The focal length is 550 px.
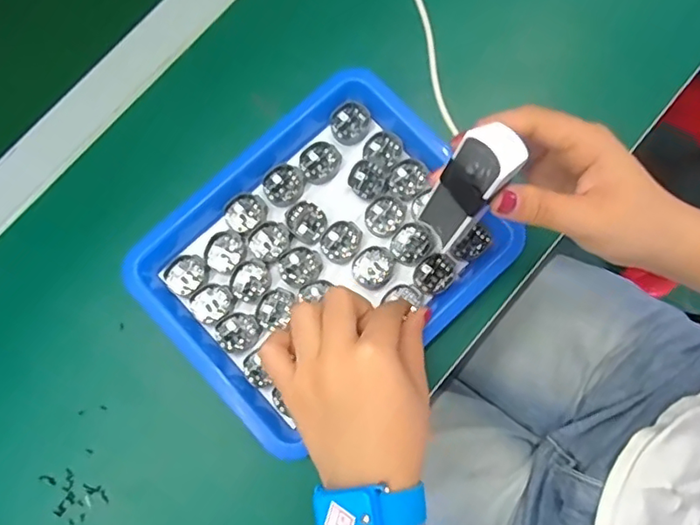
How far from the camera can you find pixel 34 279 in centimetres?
40.0

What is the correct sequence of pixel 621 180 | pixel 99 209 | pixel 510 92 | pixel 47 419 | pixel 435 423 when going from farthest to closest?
pixel 510 92, pixel 435 423, pixel 99 209, pixel 47 419, pixel 621 180

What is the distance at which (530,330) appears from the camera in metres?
0.495

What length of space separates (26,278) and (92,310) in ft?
0.194

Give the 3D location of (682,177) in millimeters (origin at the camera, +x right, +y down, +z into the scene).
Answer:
(459, -117, 759)

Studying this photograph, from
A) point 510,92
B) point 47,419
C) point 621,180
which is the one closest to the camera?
point 621,180

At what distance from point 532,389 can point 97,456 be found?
36.1 cm

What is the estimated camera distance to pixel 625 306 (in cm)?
47.5

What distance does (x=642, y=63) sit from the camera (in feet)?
1.652

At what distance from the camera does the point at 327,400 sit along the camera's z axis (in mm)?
290

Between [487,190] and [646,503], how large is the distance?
10.24 inches

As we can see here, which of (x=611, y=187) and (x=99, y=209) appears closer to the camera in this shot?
(x=611, y=187)

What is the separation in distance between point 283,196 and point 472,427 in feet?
0.914

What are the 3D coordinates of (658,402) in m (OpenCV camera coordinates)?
(0.246, 0.112, 0.439)

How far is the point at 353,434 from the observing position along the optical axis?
0.281 m

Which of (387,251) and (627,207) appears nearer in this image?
(627,207)

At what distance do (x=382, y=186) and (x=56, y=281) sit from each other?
24.6 cm

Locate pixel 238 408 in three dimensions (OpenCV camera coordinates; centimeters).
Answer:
(-6.9, 9.1, 34.3)

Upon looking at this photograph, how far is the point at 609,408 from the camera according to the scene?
450 millimetres

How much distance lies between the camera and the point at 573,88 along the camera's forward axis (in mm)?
551

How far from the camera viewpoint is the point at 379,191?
1.233ft

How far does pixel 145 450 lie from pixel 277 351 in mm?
132

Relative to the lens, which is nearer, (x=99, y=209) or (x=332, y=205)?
(x=332, y=205)
